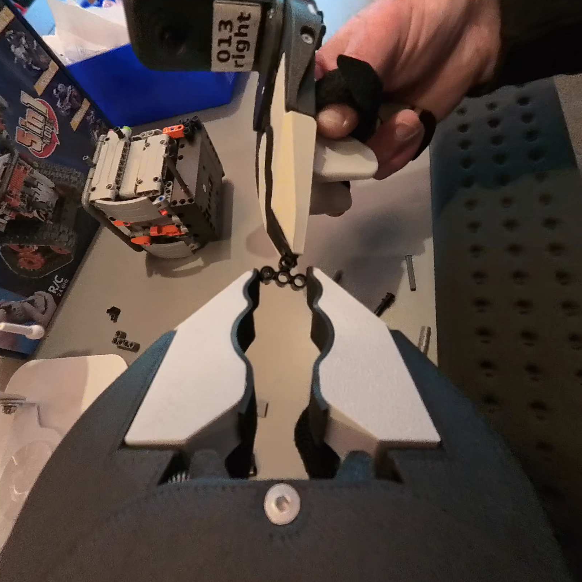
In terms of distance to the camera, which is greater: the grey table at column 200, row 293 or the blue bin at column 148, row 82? the blue bin
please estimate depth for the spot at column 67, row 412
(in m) approx. 0.281 m
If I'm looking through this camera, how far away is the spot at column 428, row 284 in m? approx. 0.240 m
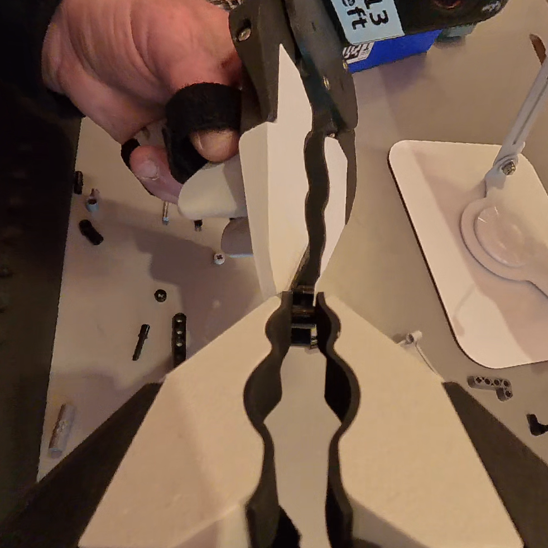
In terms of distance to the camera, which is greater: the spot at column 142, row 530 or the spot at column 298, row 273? the spot at column 298, row 273
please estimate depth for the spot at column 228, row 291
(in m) approx. 0.311 m
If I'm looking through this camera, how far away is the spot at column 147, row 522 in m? approx. 0.063 m
